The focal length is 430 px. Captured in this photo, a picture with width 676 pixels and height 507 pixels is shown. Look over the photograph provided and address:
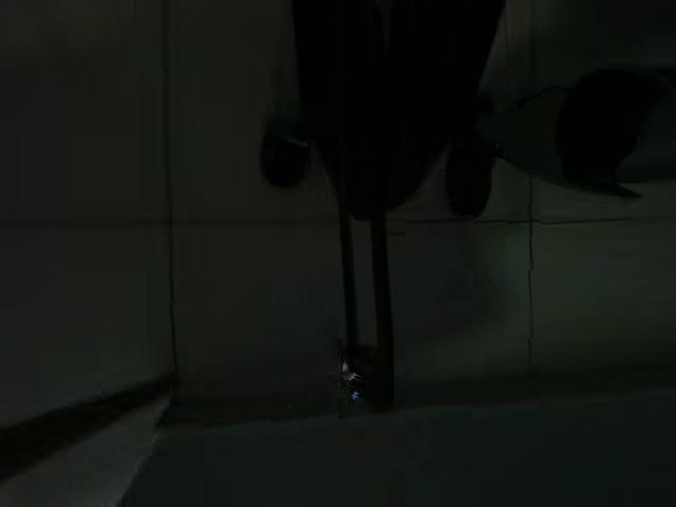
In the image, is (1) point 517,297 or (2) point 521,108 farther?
(1) point 517,297

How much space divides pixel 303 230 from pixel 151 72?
33.0 cm

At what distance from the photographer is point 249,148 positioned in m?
0.628

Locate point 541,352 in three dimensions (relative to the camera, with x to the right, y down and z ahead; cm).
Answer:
(33.2, 17.0, 69.8)

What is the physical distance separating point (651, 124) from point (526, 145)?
12.0cm

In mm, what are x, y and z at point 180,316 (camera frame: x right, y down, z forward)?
(-233, 100, 628)

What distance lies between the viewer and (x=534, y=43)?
671 millimetres

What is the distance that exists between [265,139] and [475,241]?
375 millimetres

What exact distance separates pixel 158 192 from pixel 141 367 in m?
0.257

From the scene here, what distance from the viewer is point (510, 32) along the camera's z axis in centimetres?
66.4

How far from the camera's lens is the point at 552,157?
0.440m

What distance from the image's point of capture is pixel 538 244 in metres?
0.707

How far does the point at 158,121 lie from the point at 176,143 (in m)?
0.043

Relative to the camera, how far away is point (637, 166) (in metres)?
0.394

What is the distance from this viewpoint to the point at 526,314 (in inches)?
27.58

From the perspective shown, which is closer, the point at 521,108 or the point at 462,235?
the point at 521,108

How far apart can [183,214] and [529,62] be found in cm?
58.4

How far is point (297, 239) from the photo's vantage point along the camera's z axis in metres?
0.637

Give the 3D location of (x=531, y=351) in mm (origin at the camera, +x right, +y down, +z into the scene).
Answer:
(316, 168, 697)

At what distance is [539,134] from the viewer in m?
0.449
